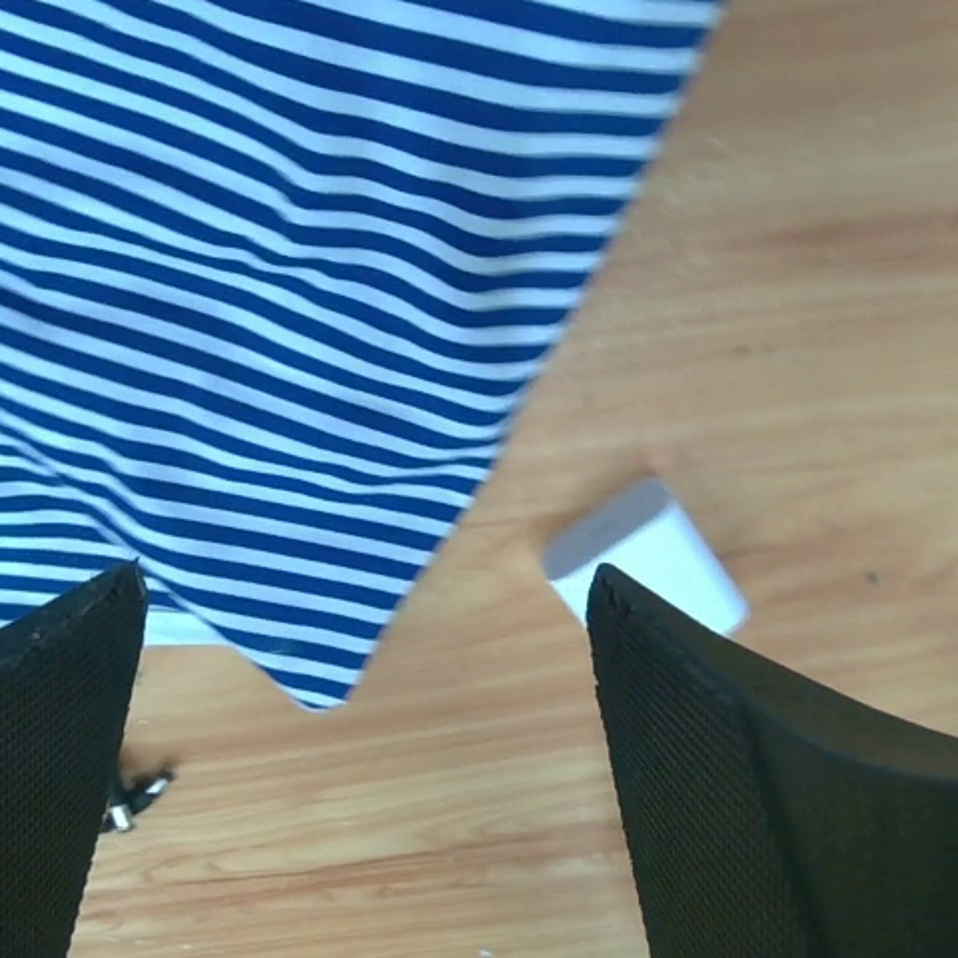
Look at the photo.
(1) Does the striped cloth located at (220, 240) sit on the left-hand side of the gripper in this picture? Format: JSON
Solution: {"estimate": true}
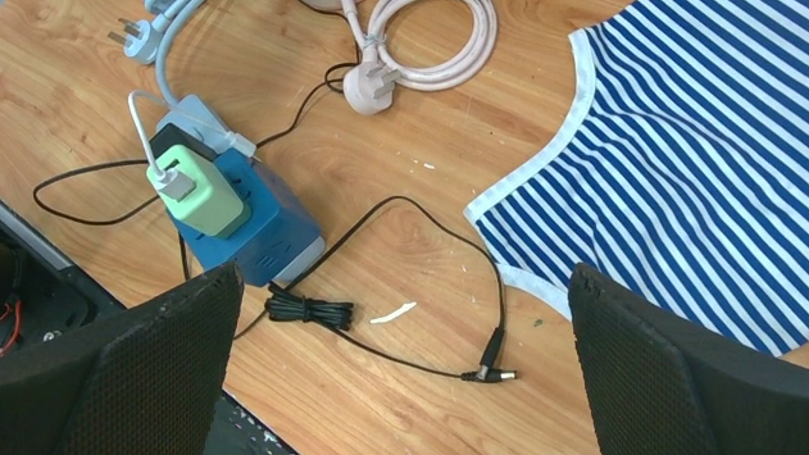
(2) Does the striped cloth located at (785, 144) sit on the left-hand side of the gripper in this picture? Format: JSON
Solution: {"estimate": false}
